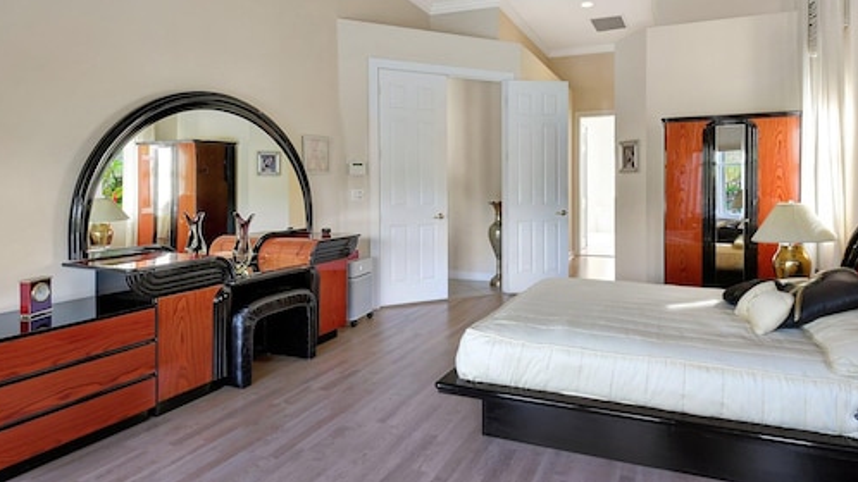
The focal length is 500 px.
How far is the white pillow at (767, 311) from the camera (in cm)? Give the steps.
Edge pixels: (752, 331), (790, 292)
True size ≈ 25.3 cm
Apparent size = √((790 - 752)² + (331 - 292)²) = 54 px
Depth = focal length · true size / apparent size = 500 · 25.3 / 54 = 234.3 cm
